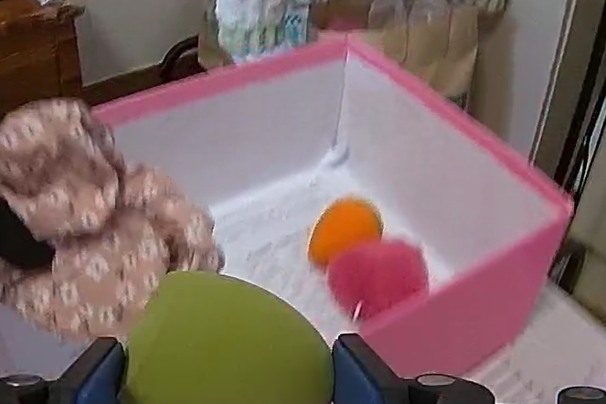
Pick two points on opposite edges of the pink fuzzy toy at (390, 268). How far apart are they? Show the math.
Physical size ≈ 5.9 cm
Opposite edges: (334, 296), (422, 253)
Apparent size = √((422 − 334)² + (296 − 253)²) = 98 px
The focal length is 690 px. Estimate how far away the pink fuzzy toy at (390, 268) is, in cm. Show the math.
Depth = focal length × physical size ÷ apparent size = 690 × 5.9 ÷ 98 = 41.5 cm
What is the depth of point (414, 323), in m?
0.290
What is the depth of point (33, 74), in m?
1.142
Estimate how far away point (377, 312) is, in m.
0.384
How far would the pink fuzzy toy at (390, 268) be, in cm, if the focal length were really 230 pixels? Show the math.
Depth = focal length × physical size ÷ apparent size = 230 × 5.9 ÷ 98 = 13.8 cm
